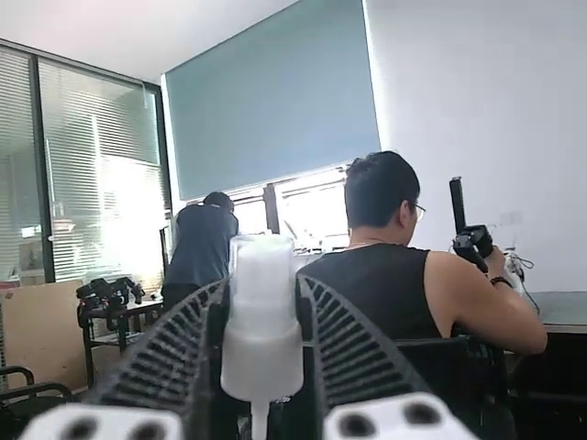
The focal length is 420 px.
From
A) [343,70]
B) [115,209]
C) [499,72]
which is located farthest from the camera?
[115,209]

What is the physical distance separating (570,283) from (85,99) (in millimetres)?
3306

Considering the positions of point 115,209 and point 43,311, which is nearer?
point 43,311

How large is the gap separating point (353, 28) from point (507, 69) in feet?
2.997

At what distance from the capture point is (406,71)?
7.070 feet

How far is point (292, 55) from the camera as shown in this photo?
2.687 meters

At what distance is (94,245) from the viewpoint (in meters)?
3.071

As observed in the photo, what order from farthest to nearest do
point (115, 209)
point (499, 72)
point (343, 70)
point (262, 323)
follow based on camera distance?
point (115, 209) > point (343, 70) > point (499, 72) > point (262, 323)

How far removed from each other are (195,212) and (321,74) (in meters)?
1.178

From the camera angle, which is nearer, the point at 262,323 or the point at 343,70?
the point at 262,323

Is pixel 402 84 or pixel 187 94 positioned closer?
pixel 402 84

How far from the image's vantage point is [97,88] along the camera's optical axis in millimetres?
3285

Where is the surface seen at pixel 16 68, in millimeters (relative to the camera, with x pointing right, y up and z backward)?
(-1892, 1030, -2908)

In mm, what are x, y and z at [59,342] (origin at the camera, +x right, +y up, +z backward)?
(-1345, -748, -2458)

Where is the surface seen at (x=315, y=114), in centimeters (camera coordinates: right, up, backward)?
(17.2, 63.6, -260.6)

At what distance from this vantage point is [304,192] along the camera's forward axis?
108.45 inches

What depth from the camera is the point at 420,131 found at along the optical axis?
2.125m

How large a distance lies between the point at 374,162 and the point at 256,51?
85.46 inches

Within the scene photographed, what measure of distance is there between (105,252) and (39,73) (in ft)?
4.507

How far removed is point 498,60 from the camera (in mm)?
1878

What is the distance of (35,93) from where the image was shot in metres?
2.968

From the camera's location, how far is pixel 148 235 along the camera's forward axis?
11.022 ft

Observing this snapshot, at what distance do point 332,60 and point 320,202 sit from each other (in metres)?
0.866
